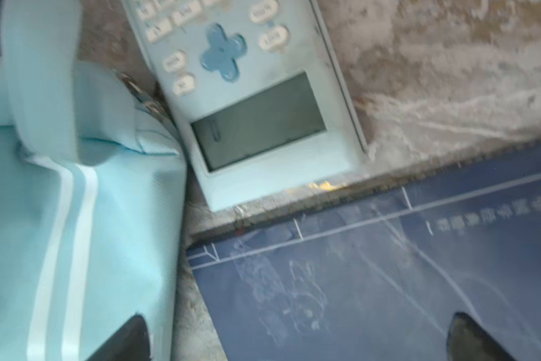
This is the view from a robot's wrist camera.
How far is the dark-blue cover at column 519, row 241 in front of your fingers, counting only the gripper's forward direction? A rough figure will do. -> 3 centimeters
Which side would I find the dark-blue cover on relative to my fingers, left or right? -> right
how much to move the arm left or right and up or down so it lines up with the bag at column 40, row 170
A rough figure will do. -> 11 centimeters to the left / 1 centimeter up
